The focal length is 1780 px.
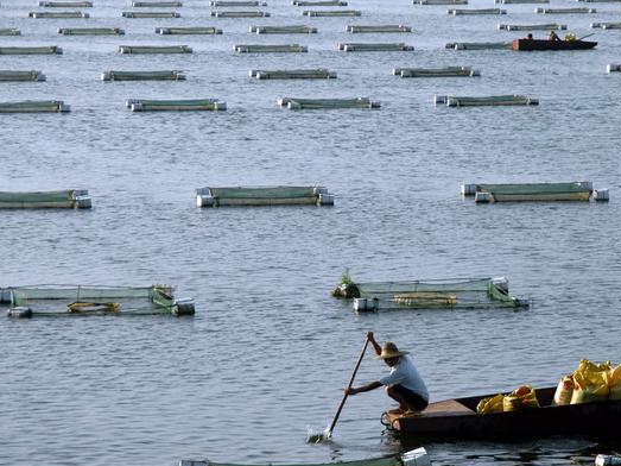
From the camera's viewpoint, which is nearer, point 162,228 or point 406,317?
point 406,317

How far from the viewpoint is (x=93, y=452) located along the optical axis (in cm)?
4666

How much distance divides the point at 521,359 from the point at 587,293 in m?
9.86

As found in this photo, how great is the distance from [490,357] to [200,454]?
43.4 ft

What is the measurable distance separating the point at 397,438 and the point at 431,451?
1.56 meters

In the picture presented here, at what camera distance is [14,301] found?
207ft

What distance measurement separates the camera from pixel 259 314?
6246 cm

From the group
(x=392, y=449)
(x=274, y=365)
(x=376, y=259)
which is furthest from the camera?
(x=376, y=259)

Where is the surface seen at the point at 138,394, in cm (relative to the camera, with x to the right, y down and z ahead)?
(-506, 473, 5238)

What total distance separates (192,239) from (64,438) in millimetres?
28268

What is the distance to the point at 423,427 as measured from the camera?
4709cm

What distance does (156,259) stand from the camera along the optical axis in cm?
7172

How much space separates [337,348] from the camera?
58010 mm

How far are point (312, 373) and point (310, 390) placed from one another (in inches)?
77.7

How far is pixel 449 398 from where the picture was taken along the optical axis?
51.5m

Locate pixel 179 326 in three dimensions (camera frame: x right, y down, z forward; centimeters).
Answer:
(-445, 318, 6077)

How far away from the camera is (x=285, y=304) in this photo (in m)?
63.9

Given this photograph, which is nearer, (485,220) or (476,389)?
(476,389)

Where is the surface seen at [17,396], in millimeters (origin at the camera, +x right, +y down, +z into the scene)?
(-8556, 4765, 52055)

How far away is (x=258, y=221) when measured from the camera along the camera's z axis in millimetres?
79339

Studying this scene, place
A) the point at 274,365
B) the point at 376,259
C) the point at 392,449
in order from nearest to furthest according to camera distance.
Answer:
1. the point at 392,449
2. the point at 274,365
3. the point at 376,259

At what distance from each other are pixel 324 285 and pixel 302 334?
287 inches

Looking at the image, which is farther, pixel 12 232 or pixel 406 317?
pixel 12 232
